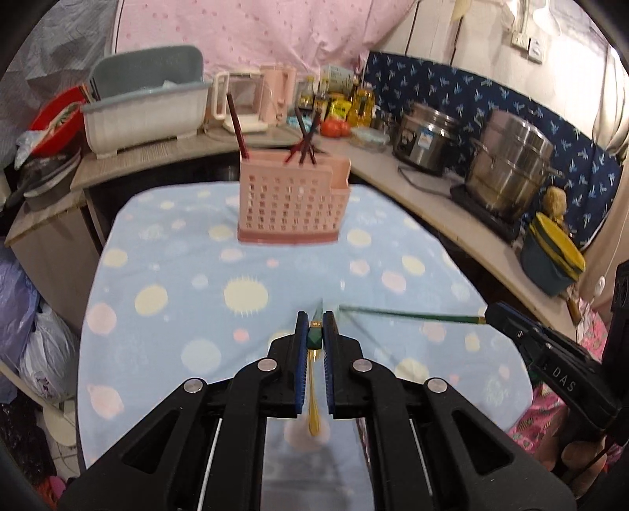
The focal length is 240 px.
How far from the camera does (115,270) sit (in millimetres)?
287

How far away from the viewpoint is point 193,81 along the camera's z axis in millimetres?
581

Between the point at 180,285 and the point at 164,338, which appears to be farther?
the point at 180,285

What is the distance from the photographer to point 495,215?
61.1 centimetres

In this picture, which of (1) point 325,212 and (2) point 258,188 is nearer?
(2) point 258,188

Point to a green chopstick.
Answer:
[315, 337]

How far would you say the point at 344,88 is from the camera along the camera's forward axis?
3.700 ft

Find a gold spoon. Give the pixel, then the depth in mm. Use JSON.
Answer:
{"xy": [313, 397], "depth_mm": 235}

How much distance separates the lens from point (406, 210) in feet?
2.080

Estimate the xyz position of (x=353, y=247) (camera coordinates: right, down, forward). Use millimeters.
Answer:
(72, -15, 453)

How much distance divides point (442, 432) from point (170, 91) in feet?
2.509

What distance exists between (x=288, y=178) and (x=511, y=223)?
75.2cm

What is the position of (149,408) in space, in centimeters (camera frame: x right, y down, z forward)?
(-17.7, 16.5, 17.3)

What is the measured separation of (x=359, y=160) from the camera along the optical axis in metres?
0.784

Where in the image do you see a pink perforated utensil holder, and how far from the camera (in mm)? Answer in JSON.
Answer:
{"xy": [293, 202], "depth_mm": 377}

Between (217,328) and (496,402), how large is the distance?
0.423m

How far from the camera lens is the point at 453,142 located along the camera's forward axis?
2.488 feet

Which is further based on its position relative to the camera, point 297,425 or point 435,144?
point 435,144

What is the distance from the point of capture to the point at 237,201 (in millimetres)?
499

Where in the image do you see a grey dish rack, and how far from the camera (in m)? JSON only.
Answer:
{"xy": [145, 110], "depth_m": 0.445}

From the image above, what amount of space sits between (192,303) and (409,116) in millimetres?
958
